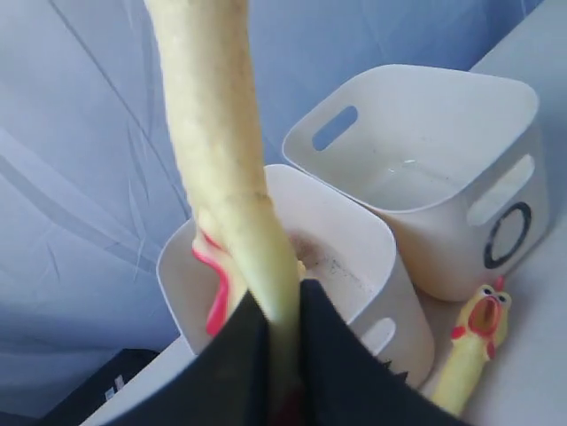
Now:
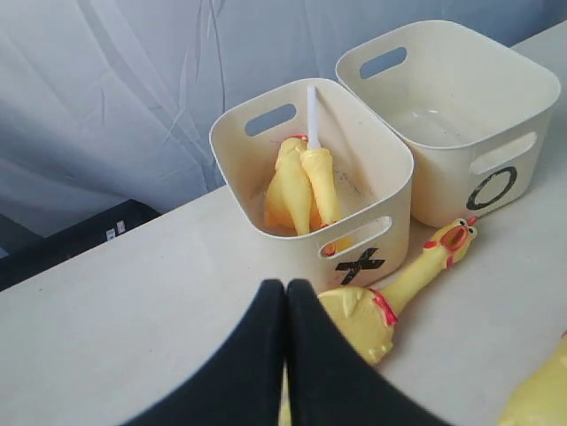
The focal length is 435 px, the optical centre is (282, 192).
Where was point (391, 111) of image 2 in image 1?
[365, 174]
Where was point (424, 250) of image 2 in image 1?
[454, 342]
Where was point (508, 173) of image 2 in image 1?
[518, 211]
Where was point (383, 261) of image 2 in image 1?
[406, 373]
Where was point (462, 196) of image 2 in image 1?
[474, 256]
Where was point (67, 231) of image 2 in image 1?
[64, 404]
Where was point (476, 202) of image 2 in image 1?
[495, 258]
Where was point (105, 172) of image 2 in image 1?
[80, 331]
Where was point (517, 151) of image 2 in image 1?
[519, 181]
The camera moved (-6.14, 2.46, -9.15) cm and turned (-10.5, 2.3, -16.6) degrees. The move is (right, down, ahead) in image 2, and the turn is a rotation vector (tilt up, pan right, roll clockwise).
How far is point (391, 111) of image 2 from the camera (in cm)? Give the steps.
Same point in image 1: (365, 174)
Lens distortion: small
With the camera's turn undone = (365, 174) rotated by (10.5, -2.3, 16.6) degrees = (362, 117)
Parallax in x = 362 − 391 = -29 px
Pixels from centre = 362 − 282 = 80 px
Depth = (focal length × move right − pixels from centre × move ahead) / parallax = (435 × (-6.14) − 80 × (-9.15)) / (-29) = (-2670.9 − (-732)) / (-29) = -1938.9 / (-29) = 66.9 cm
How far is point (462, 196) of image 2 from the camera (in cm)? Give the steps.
Same point in image 1: (474, 256)
Lens distortion: small
With the camera's turn undone = (474, 256) rotated by (10.5, -2.3, 16.6) degrees = (436, 224)
Parallax in y = 224 − 196 = 28 px
Pixels from centre = 224 − 192 = 32 px
Depth = (focal length × move down − pixels from centre × move ahead) / parallax = (435 × 2.46 − 32 × (-9.15)) / 28 = (1070.1 − (-292.8)) / 28 = 1362.9 / 28 = 48.7 cm
